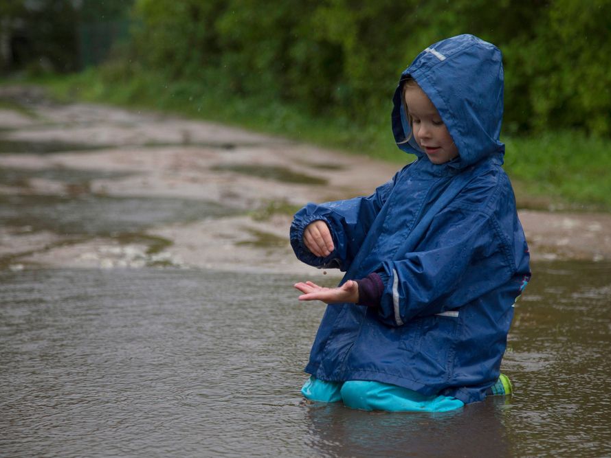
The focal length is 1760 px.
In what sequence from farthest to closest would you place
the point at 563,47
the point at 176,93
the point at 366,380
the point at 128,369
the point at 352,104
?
the point at 176,93 → the point at 352,104 → the point at 563,47 → the point at 128,369 → the point at 366,380

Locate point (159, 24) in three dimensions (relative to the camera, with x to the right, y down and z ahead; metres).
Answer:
(-3.51, -4.93, 42.44)

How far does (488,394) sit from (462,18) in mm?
16128

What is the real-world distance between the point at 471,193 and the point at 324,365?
2.35 ft

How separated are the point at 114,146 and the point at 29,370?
1678cm

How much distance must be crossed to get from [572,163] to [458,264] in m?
12.6

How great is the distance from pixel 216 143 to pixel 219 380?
18.3 metres

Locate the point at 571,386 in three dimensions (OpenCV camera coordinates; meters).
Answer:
(0.90, 0.53, 5.97)

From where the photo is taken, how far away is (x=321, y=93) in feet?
99.7

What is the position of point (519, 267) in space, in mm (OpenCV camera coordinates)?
(660, 119, 5436)

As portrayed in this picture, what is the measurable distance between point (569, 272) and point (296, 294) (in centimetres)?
174

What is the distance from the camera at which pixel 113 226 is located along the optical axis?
12051 millimetres

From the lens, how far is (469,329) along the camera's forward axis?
208 inches

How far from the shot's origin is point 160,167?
1870cm

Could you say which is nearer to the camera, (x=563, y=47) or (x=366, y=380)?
(x=366, y=380)

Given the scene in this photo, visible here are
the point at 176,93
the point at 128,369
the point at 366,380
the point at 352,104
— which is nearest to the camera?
the point at 366,380

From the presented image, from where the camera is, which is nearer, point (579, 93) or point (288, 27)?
point (579, 93)

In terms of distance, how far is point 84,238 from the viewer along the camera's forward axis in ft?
36.9

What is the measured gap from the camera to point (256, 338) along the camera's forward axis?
7.10m

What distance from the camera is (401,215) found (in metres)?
5.54

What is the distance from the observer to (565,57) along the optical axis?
19.5 metres

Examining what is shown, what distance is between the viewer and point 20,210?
13.3 metres
